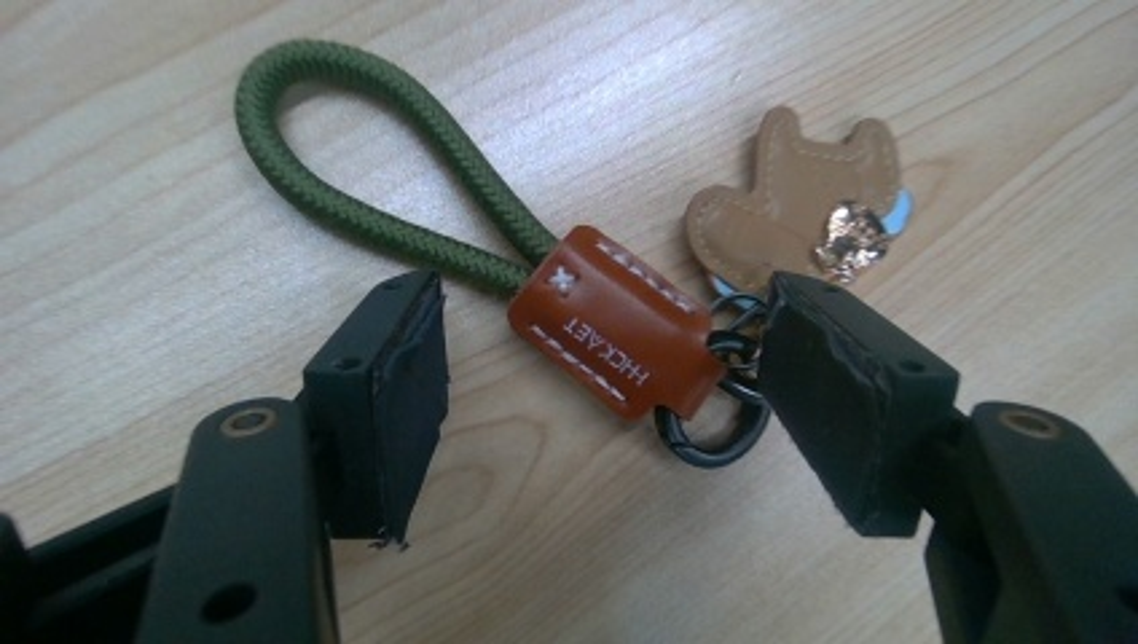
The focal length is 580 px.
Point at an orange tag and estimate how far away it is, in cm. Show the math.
Pixel: (599, 312)
Opposite edges: (539, 266), (706, 396)
Apparent span = √((706 - 539)² + (396 - 266)²) = 212 px
Actual span ≈ 4.0 cm
Distance = focal length × actual span / apparent span = 580 × 4.0 / 212 = 10.9 cm
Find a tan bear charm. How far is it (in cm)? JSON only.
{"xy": [809, 226], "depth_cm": 12.6}
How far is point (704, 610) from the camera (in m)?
0.12
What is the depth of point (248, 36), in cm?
11.3
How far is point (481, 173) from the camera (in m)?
0.11
